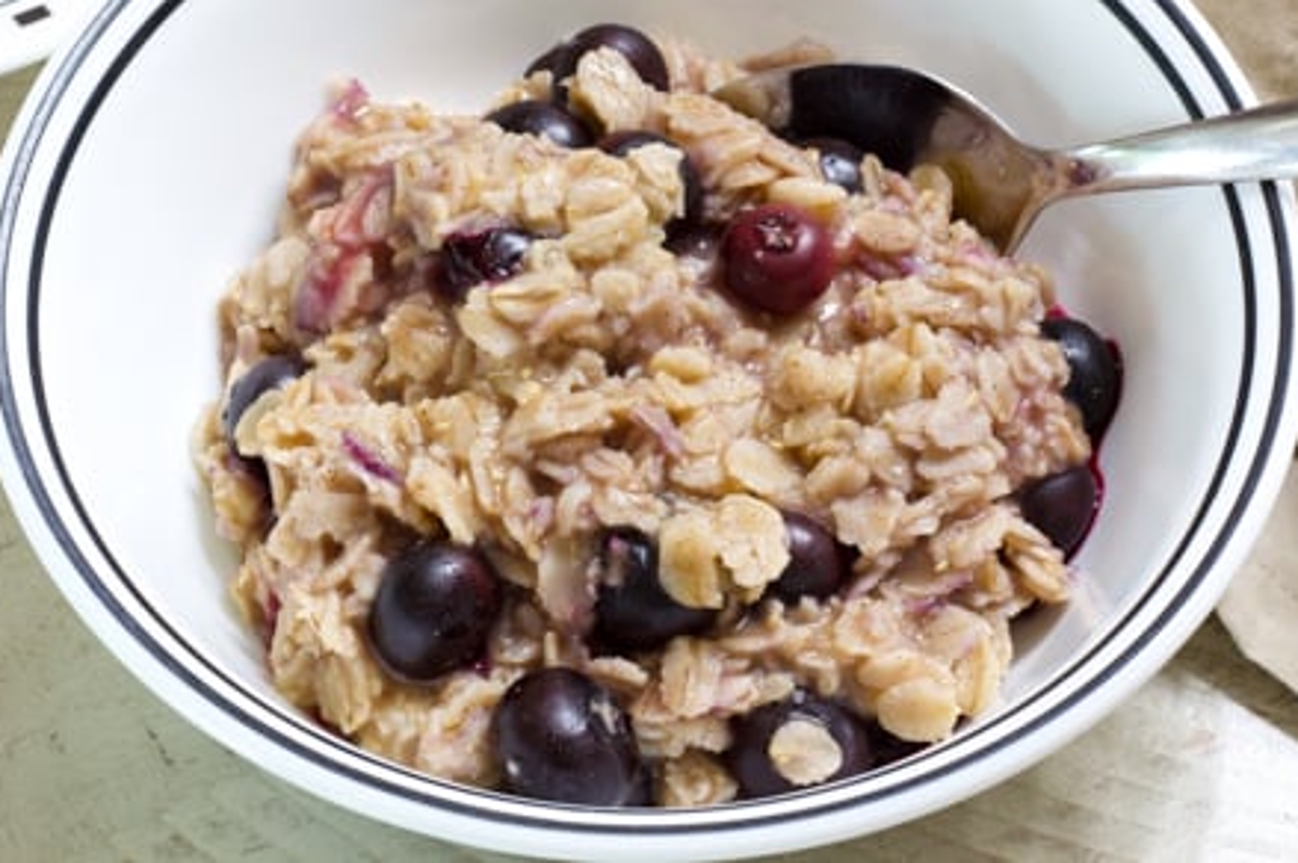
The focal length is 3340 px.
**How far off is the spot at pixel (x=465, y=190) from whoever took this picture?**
That's 42.2 cm.

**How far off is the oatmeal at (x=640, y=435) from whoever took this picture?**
That's 40.4 cm.

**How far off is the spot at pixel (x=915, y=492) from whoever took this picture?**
That's 40.7 cm.

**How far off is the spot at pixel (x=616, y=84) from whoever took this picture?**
That's 44.8 cm.

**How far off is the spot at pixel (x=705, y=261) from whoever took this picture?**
That's 43.1 cm.

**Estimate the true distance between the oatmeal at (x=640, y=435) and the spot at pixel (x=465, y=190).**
Around 4.0 cm, point to point.

